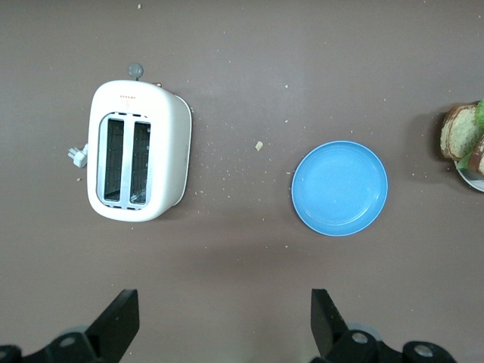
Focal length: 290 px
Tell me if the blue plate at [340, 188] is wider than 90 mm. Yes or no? Yes
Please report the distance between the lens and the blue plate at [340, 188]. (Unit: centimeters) The camera is 61.5 cm from the blue plate at [340, 188].
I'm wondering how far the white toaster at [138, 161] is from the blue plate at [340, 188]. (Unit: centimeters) Roughly 40.2 cm in a straight line.
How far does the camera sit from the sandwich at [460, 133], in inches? The depth is 21.5 in.
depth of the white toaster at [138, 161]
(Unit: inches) Depth: 18.9 in.
